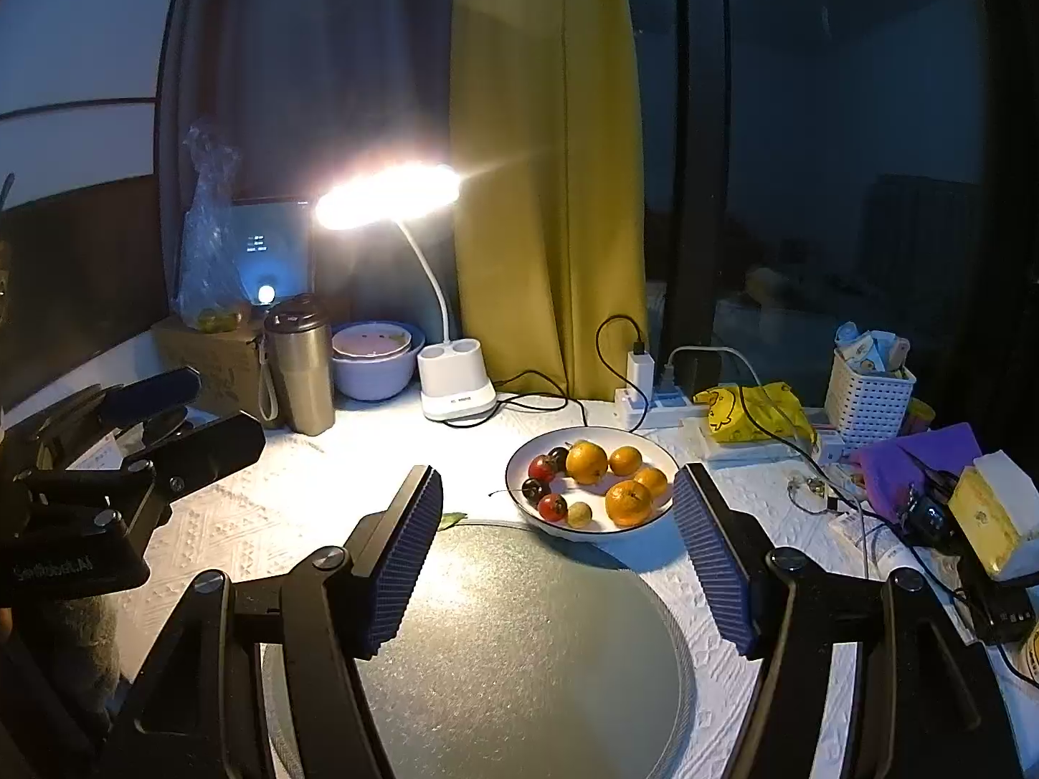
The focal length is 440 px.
Q1. If we want the desk lamp and the small yellow fruit at 625,459 less likely to touch, which way should the desk lamp be nudged sideways in the picture, right or left?
A1. left

Q2. Seen by the camera, which item is not farther right, the desk lamp or the small yellow fruit at 625,459?
A2. the desk lamp

Q3. If something moved straight from the lens to each object at the same pace, which trip, to the desk lamp or the orange at 629,501, would be slower?
A3. the desk lamp

